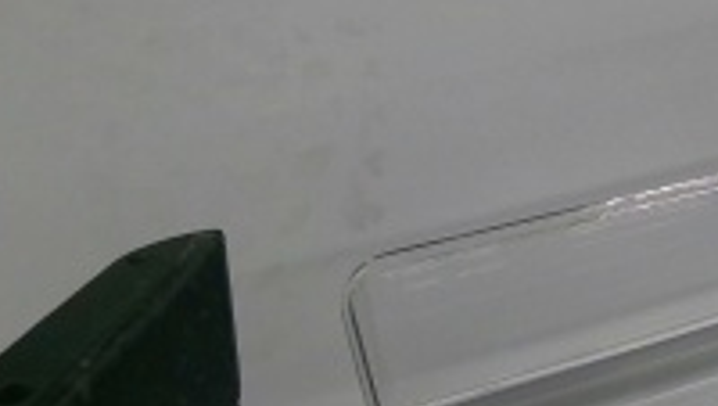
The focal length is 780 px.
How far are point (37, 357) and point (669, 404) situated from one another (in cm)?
18.4

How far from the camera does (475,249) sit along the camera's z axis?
24.7cm

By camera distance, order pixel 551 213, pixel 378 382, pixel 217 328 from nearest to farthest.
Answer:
pixel 217 328 → pixel 378 382 → pixel 551 213

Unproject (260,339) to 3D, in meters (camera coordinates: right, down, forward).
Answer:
(-0.028, 0.040, 0.235)

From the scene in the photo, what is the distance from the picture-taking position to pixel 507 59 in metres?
0.299

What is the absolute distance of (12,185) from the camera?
0.278 m

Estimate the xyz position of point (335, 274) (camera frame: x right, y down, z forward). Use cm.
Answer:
(-0.6, 2.2, 24.6)

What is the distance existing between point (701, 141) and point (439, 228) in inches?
4.04

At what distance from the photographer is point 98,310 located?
0.080 meters

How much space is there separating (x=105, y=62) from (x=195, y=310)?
244 millimetres

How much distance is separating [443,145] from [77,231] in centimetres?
12.2

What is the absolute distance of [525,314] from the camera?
0.231 metres

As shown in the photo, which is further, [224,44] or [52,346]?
[224,44]

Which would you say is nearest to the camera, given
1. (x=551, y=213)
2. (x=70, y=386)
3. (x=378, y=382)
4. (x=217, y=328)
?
(x=70, y=386)

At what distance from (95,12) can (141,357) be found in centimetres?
28.0

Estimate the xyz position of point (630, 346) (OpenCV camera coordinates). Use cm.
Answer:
(8.0, 4.3, 22.1)

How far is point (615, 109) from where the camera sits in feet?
0.918

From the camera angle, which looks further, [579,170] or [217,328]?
[579,170]

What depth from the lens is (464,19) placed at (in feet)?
1.034

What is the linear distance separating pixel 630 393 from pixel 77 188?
189 mm

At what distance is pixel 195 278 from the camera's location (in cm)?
8.8

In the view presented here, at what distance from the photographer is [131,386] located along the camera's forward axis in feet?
0.249

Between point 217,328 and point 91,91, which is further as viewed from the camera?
point 91,91
